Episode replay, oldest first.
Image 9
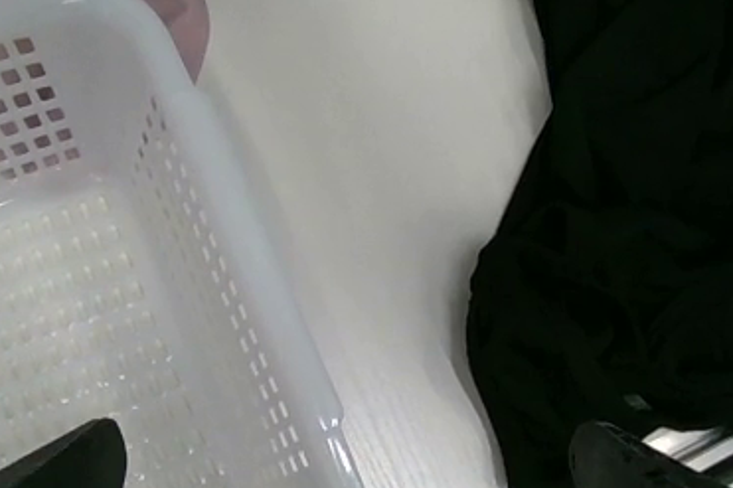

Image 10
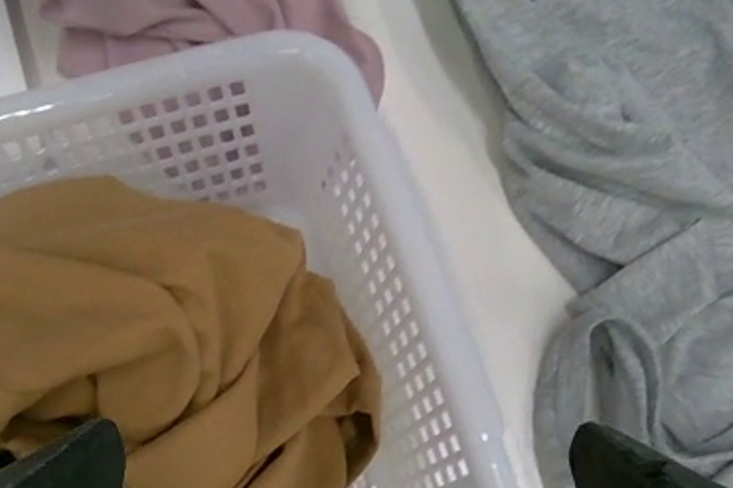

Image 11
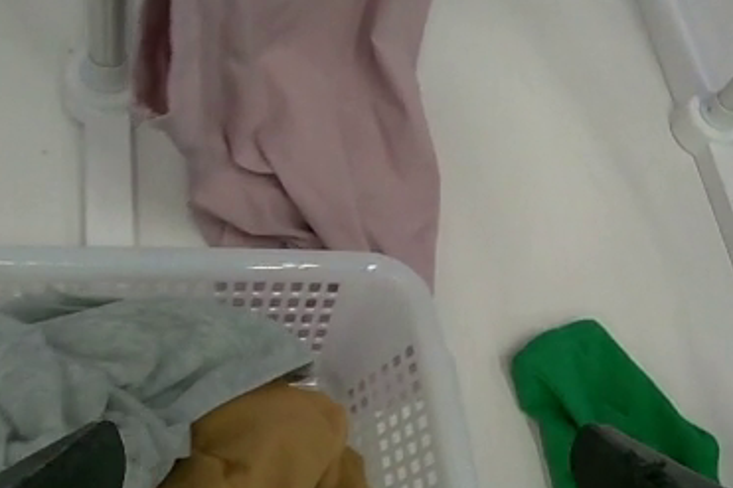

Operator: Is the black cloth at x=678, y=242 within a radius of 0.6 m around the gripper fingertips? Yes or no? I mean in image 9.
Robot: yes
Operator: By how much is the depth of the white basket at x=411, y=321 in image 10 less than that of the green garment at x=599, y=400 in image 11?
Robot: 0.224 m
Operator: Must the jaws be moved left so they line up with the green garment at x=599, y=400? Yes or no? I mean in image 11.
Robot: no
